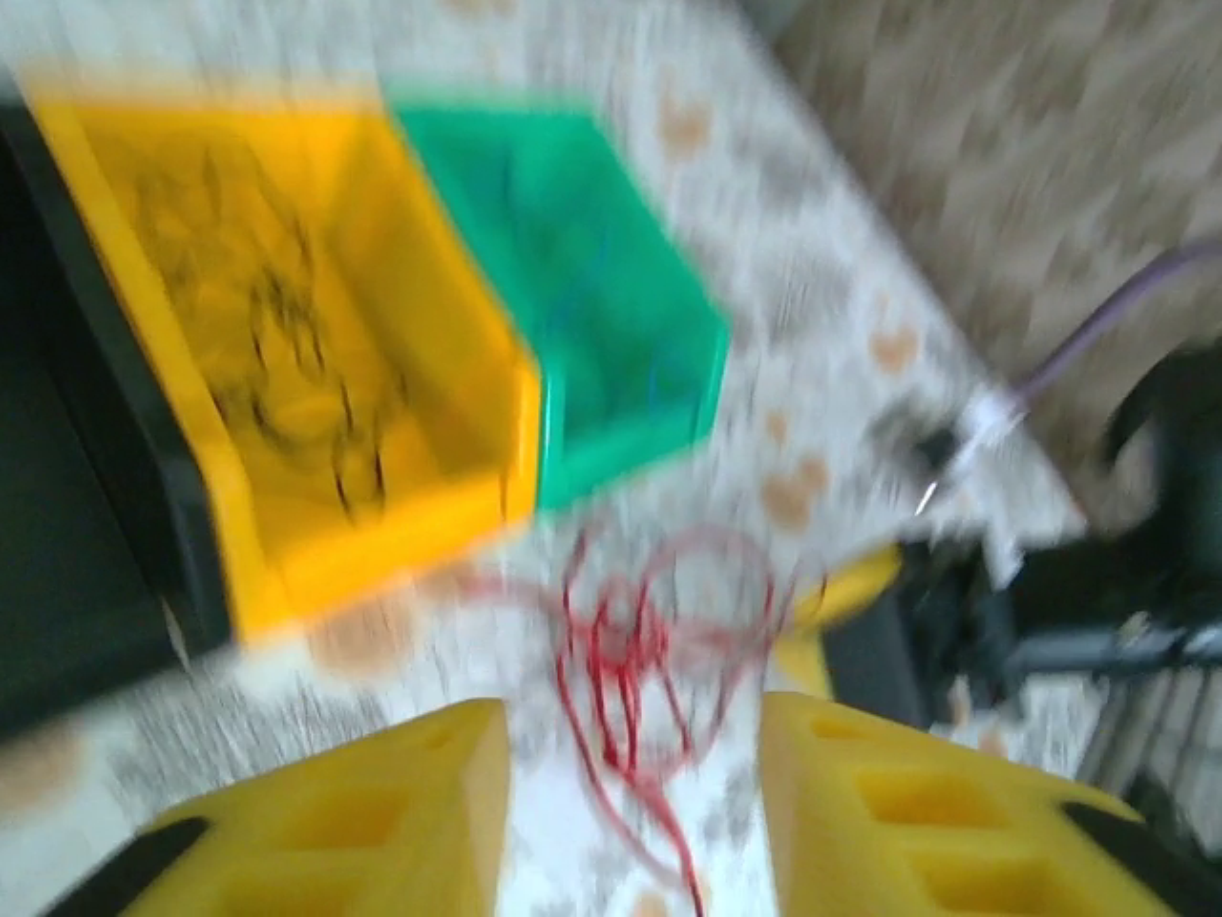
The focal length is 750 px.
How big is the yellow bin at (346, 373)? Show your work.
Physical span ≈ 17.5 cm
Edges: (231, 103), (411, 568)
Apparent span = √((411 - 231)² + (568 - 103)²) = 499 px
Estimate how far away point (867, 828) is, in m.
0.06
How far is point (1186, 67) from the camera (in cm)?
56.2
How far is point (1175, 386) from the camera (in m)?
0.24
